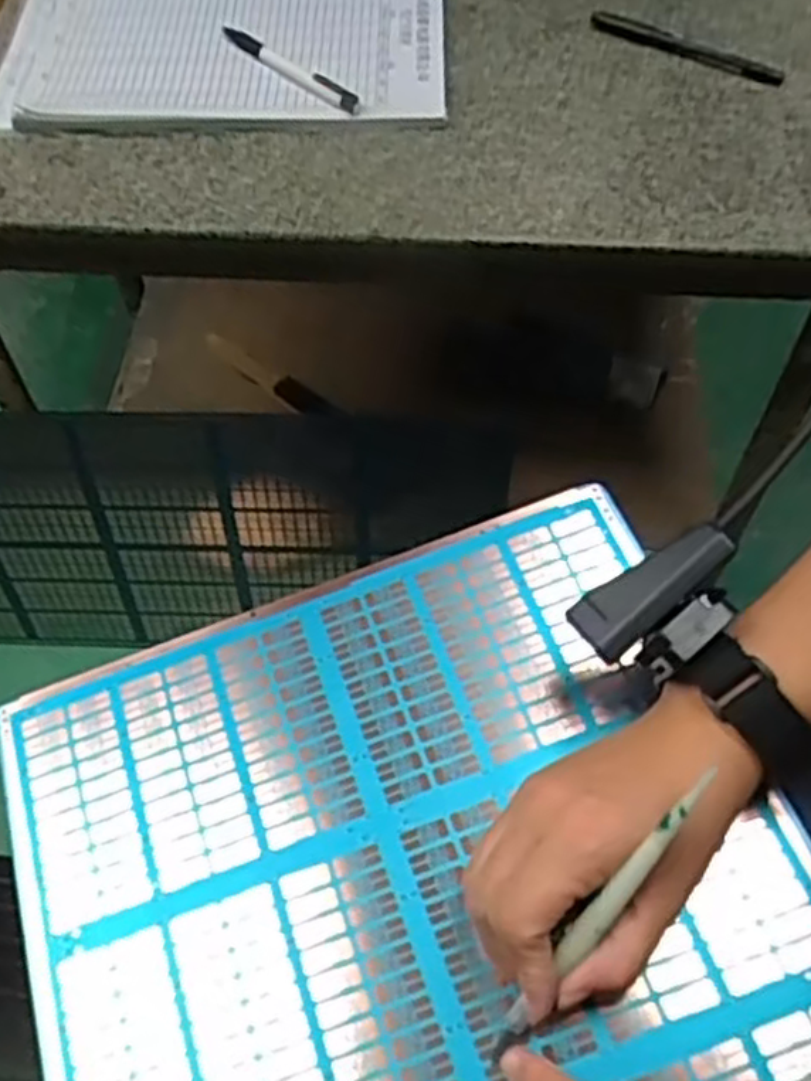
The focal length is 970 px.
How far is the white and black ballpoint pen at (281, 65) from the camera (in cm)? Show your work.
Edges: (221, 30), (358, 108)
Actual size across the view ≈ 10.7 cm
Apparent size = √((358 − 221)² + (108 − 30)²) = 158 px
Distance from the camera = focal length × actual size ÷ apparent size = 970 × 10.7 ÷ 158 = 65.7 cm
